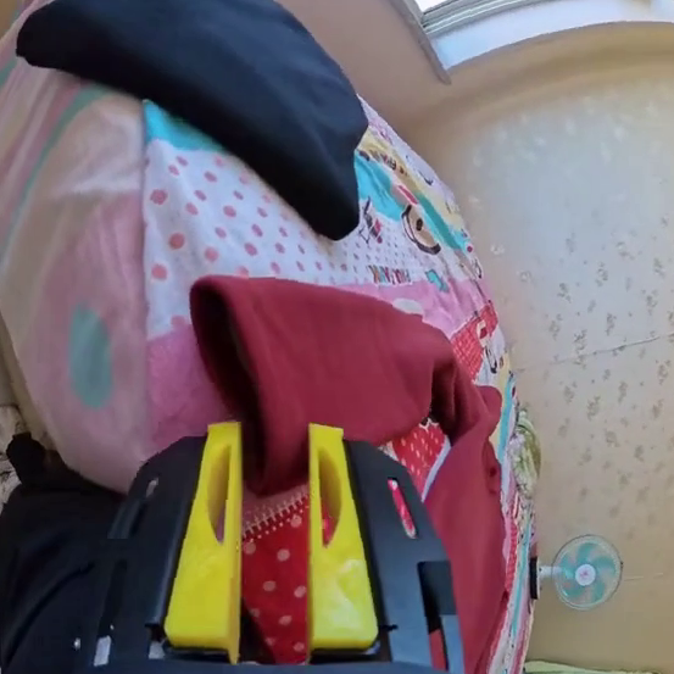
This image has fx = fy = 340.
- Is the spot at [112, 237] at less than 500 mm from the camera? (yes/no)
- Yes.
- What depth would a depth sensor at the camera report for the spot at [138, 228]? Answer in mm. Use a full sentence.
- The spot at [138, 228] lies at roughly 189 mm from the camera.
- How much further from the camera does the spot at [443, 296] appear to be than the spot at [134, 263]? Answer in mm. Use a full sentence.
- Compared with the spot at [134, 263], the spot at [443, 296] is farther from the lens by 580 mm.
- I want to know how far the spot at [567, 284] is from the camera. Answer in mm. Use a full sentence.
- The distance from the camera to the spot at [567, 284] is 1514 mm.
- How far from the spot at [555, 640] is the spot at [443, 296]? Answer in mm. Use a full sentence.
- As the crow flies, the spot at [443, 296] to the spot at [555, 640] is 2562 mm.
